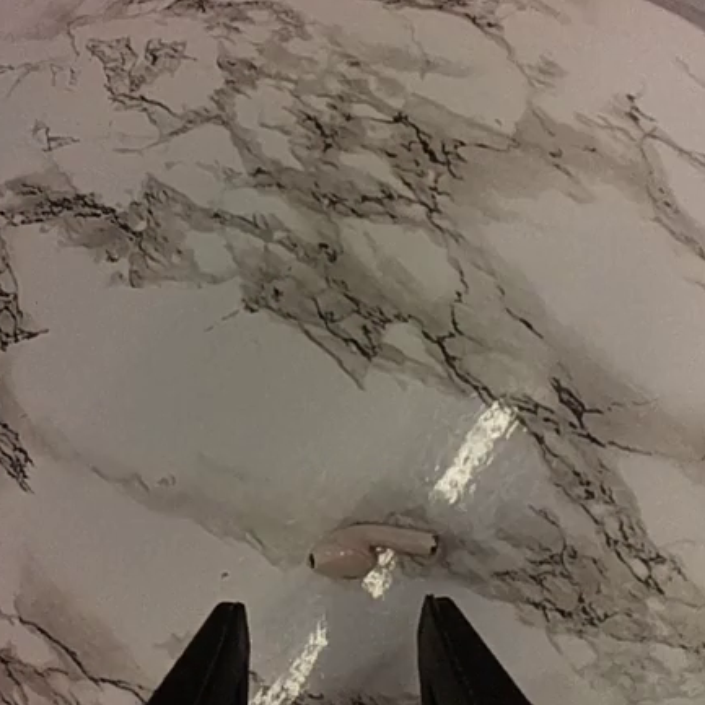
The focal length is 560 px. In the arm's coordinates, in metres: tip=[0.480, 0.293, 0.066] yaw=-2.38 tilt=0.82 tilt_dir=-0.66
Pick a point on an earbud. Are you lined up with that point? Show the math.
Earbud: pixel (345, 554)
Where the gripper would land if lowered straight down: (365, 598)
Gap right in the image ≈ -0.005 m
Gap up in the image ≈ 0.013 m
Image right, in the arm's axes = (cos(yaw), sin(yaw)) = (cos(-2.38), sin(-2.38)) = (-0.724, -0.690)
Image up, in the arm's axes = (-sin(yaw), cos(yaw)) = (0.690, -0.724)
Move = gap right * image right + gap up * image up = -0.005 * (-0.724, -0.690) + 0.013 * (0.690, -0.724) = (0.013, -0.006) m
New position = tip + move = (0.480, 0.293) + (0.013, -0.006) = (0.493, 0.287) m
Length of the move = sqrt(0.013^2 + (-0.006)^2) = 0.014 m
Lined up (within 0.02 m)? 0.014 < 0.02, so yes
